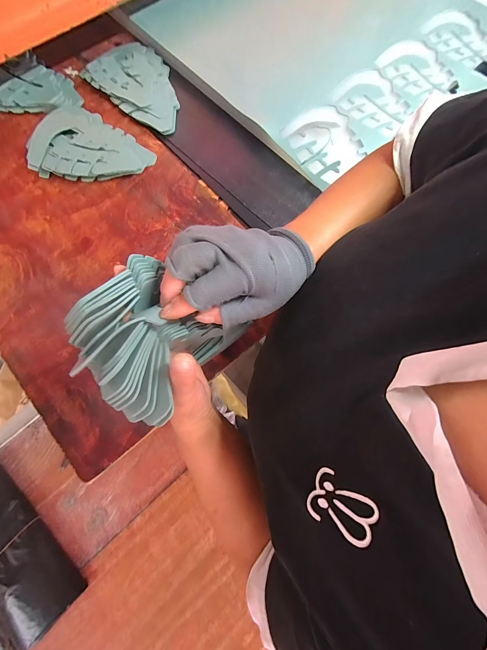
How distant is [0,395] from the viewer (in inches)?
30.17

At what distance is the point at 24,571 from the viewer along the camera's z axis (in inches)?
19.26

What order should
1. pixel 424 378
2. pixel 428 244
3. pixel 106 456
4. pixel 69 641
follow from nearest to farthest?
pixel 424 378 → pixel 428 244 → pixel 106 456 → pixel 69 641

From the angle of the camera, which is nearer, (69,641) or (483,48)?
(69,641)

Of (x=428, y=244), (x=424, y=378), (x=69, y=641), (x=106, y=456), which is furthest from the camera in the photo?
(x=69, y=641)

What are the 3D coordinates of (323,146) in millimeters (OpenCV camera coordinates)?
(134, -298, 477)

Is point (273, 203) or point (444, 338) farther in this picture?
point (273, 203)

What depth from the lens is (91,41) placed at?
596mm

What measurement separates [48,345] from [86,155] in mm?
326

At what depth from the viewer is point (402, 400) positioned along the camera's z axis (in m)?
0.157

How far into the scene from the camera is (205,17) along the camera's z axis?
1.984 ft

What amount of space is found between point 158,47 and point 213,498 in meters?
0.785

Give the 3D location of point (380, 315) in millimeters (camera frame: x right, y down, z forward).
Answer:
(90, -6, 188)

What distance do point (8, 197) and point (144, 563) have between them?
2.258 ft

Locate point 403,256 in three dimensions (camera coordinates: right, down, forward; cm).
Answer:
(10.7, -4.6, 19.1)

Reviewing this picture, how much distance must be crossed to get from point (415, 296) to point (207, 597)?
0.619 m

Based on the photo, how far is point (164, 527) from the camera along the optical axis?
1.745 feet

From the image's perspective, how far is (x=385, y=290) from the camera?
191mm

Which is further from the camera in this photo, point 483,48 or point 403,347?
point 483,48

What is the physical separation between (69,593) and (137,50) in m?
0.999

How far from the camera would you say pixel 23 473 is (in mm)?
570

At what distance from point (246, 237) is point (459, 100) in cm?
22.7

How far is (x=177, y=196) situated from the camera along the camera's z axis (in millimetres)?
498
